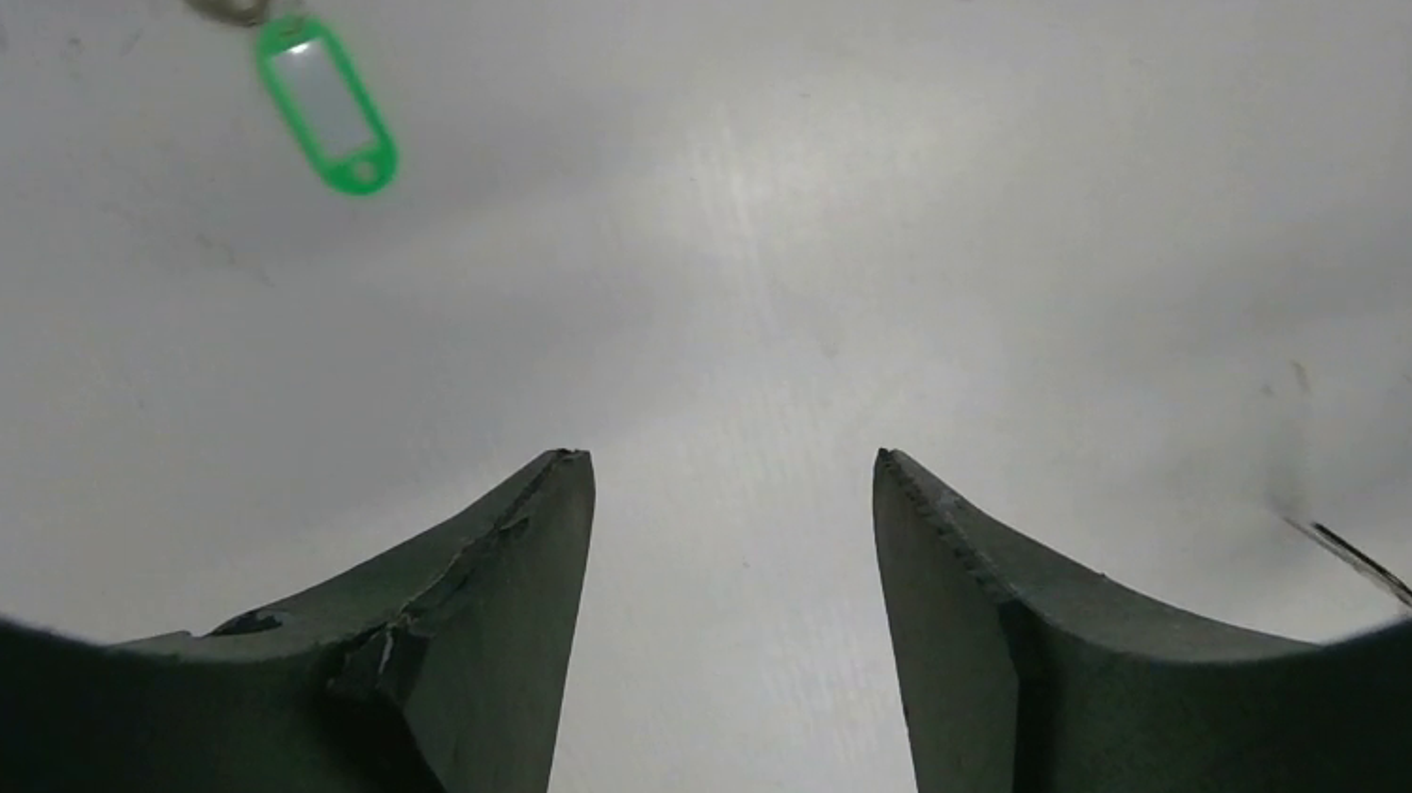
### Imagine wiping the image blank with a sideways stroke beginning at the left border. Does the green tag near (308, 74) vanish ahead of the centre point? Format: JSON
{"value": "yes"}

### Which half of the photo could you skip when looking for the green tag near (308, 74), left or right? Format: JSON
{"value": "right"}

